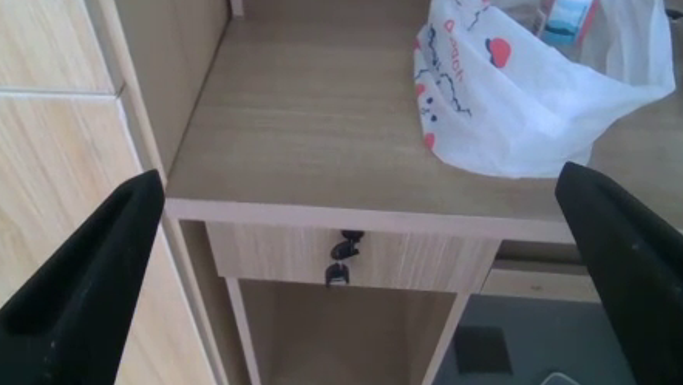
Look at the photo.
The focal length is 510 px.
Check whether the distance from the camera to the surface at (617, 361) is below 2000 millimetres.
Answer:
Yes
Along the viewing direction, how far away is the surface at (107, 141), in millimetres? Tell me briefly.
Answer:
Looks like 395 millimetres.
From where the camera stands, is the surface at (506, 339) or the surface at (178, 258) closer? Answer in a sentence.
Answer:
The closer one is the surface at (178, 258).
